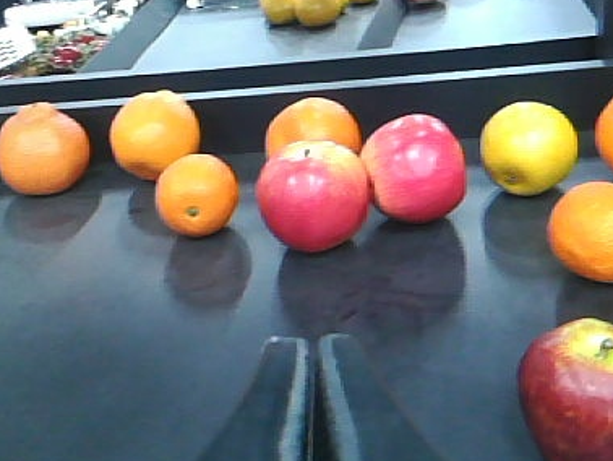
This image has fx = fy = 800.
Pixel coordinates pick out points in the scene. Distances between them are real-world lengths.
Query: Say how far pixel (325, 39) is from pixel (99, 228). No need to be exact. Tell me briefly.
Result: It comes to 63 cm.
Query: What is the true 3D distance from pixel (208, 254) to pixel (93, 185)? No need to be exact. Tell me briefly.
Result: Just about 24 cm.
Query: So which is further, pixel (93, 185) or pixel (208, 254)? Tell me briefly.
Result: Pixel (93, 185) is the more distant one.
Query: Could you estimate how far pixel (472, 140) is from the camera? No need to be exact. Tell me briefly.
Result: Depth: 87 cm.
